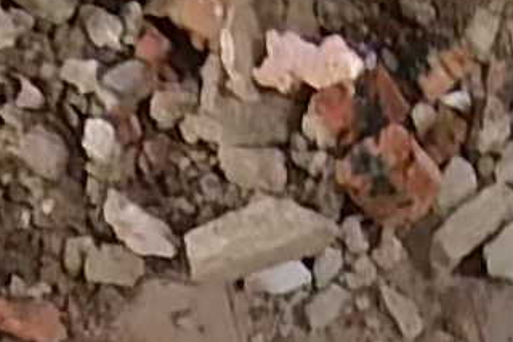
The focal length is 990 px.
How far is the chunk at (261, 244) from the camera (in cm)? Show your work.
Edges: (189, 270), (336, 223)
Actual size ≈ 9.2 cm
Apparent size = √((336 - 189)² + (270 - 223)²) = 154 px
Depth = focal length · actual size / apparent size = 990 · 9.2 / 154 = 59.1 cm
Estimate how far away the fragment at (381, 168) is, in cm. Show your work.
Edges: (359, 141), (424, 216)
Actual size ≈ 6.0 cm
Apparent size = √((424 - 359)² + (216 - 141)²) = 99 px
Depth = focal length · actual size / apparent size = 990 · 6.0 / 99 = 60.0 cm
